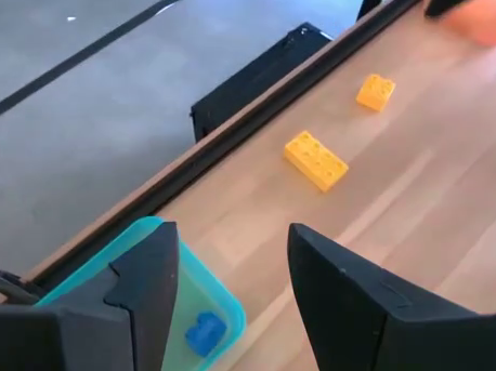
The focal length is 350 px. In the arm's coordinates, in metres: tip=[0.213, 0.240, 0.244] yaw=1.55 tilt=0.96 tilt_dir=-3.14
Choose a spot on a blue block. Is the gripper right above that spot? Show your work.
Blue block: pixel (206, 332)
Where the gripper would land: (224, 351)
Gap right in the image: about -0.014 m
Gap up in the image: about 0.013 m
Image right, in the arm's axes = (cos(yaw), sin(yaw)) = (cos(1.55), sin(1.55)) = (0.021, 1.000)
Image up, in the arm's axes = (-sin(yaw), cos(yaw)) = (-1.000, 0.021)
Move = gap right * image right + gap up * image up = -0.014 * (0.021, 1.000) + 0.013 * (-1.000, 0.021) = (-0.013, -0.014) m
Target = tip + move = (0.213, 0.240) + (-0.013, -0.014) = (0.200, 0.226) m
Distance to move = sqrt((-0.013)^2 + (-0.014)^2) = 0.019 m
Lined up (within 0.02 m)? 0.019 < 0.02, so yes
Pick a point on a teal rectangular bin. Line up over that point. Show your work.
Teal rectangular bin: pixel (204, 295)
Where the gripper would land: (224, 351)
Gap right in the image: about -0.017 m
Gap up in the image: about 0.052 m
Image right, in the arm's axes = (cos(yaw), sin(yaw)) = (cos(1.55), sin(1.55)) = (0.021, 1.000)
Image up, in the arm's axes = (-sin(yaw), cos(yaw)) = (-1.000, 0.021)
Move = gap right * image right + gap up * image up = -0.017 * (0.021, 1.000) + 0.052 * (-1.000, 0.021) = (-0.052, -0.016) m
Target = tip + move = (0.213, 0.240) + (-0.052, -0.016) = (0.161, 0.224) m
Distance to move = sqrt((-0.052)^2 + (-0.016)^2) = 0.054 m
Already lined up (within 0.02 m)? 0.054 >= 0.02, so no
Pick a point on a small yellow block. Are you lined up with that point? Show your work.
Small yellow block: pixel (320, 164)
Where the gripper would land: (224, 351)
Gap right in the image: about 0.109 m
Gap up in the image: about 0.183 m
Image right, in the arm's axes = (cos(yaw), sin(yaw)) = (cos(1.55), sin(1.55)) = (0.021, 1.000)
Image up, in the arm's axes = (-sin(yaw), cos(yaw)) = (-1.000, 0.021)
Move = gap right * image right + gap up * image up = 0.109 * (0.021, 1.000) + 0.183 * (-1.000, 0.021) = (-0.181, 0.113) m
Target = tip + move = (0.213, 0.240) + (-0.181, 0.113) = (0.032, 0.353) m
Distance to move = sqrt((-0.181)^2 + 0.113^2) = 0.213 m
Lined up (within 0.02 m)? 0.213 >= 0.02, so no
